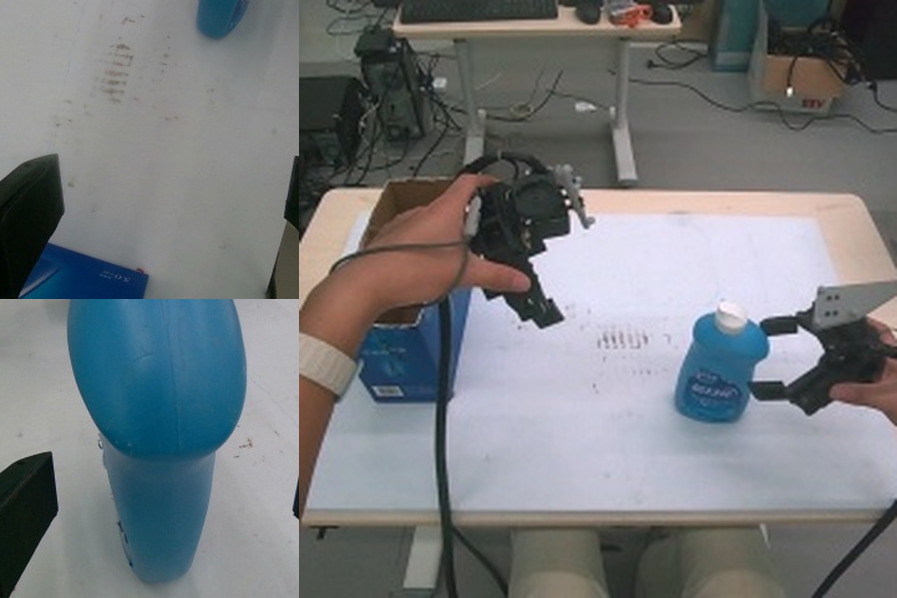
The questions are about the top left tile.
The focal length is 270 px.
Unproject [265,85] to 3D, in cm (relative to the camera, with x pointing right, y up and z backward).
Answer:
(13.4, 7.4, -31.2)

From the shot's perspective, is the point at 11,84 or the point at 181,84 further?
the point at 11,84

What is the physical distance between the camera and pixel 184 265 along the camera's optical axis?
1.035 feet

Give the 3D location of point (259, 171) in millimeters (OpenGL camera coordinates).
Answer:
(126, -25, -310)

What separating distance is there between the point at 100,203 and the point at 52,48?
20.6 centimetres

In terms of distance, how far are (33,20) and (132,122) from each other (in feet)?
0.618

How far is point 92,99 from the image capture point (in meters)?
0.335

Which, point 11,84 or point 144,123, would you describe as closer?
point 144,123

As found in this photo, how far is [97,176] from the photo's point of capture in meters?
0.331

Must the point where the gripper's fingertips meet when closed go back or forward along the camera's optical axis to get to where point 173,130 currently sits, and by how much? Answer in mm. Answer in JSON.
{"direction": "forward", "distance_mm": 209}

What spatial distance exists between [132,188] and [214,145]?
4.33 inches

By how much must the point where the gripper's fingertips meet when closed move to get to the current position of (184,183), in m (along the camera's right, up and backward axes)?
(0.033, -0.033, -0.205)

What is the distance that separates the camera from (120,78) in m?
0.331

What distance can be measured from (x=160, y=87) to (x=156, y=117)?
0.036m

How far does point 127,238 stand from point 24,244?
26.5cm

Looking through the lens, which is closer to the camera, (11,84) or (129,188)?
(129,188)

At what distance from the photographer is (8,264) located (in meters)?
0.065

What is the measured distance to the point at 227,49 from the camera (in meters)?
0.318

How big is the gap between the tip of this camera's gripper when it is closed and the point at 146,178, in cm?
21.3

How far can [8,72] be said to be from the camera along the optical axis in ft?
1.144

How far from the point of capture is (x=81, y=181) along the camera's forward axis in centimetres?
33.3

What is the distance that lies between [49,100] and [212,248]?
0.880 feet

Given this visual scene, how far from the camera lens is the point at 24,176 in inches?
3.14

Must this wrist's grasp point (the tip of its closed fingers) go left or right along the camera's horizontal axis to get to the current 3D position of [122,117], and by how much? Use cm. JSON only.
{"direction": "left", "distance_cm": 4.1}

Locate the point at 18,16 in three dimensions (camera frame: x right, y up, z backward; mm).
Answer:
(-172, 173, -349)
